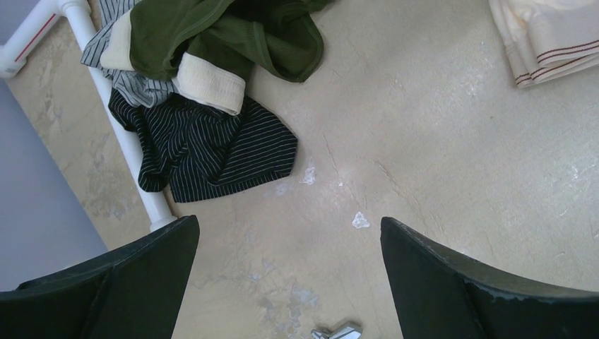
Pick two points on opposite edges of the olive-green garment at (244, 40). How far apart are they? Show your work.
True size ≈ 20.4 cm
Edge pixels: (131, 40), (322, 40)
Apparent size = 322 − 131 = 191 px
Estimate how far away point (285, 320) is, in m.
0.352
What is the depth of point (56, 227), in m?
0.441
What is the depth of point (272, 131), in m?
0.322
